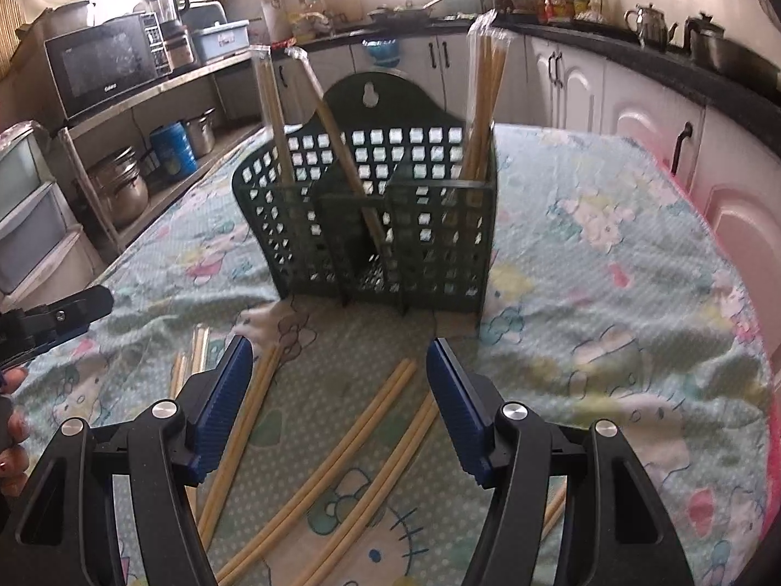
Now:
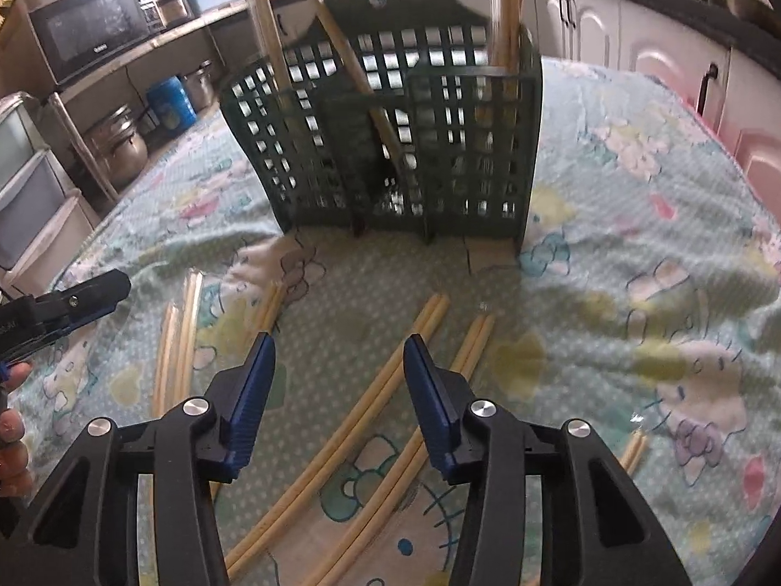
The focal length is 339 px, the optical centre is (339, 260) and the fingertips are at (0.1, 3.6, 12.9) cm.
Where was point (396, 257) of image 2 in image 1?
[375, 326]
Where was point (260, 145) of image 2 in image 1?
[264, 225]
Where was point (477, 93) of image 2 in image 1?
[445, 201]
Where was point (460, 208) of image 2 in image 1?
[429, 289]
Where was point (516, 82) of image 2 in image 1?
[479, 192]
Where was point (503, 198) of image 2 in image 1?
[467, 281]
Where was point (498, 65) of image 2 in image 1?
[467, 174]
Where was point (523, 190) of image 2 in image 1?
[482, 276]
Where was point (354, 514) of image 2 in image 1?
[334, 529]
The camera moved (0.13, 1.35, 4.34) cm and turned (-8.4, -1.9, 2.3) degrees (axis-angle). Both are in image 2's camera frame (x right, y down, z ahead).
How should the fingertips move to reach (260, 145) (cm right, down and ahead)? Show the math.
Match in image 1: (264, 225)
Lens distortion: too large to triangulate
Depth ≈ 20.3 cm
Right of the camera ≈ -5.0 cm
Down from the camera ≈ -7.3 cm
From the fingertips = (right, down, depth) − fingertips = (-5.0, -7.3, 20.3) − (0.1, 3.6, 12.9) = (-5.1, -10.9, 7.4) cm
Would the fingertips close on that exact spot? no
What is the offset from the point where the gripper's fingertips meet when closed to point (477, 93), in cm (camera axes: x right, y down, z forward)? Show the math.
Match in image 1: (445, 201)
Lens distortion: too large to triangulate
Depth ≈ 13.0 cm
Right of the camera ≈ 6.2 cm
Down from the camera ≈ -7.5 cm
From the fingertips = (right, down, depth) − fingertips = (6.2, -7.5, 13.0) − (0.1, 3.6, 12.9) = (6.1, -11.1, 0.1) cm
Would the fingertips close on that exact spot? no
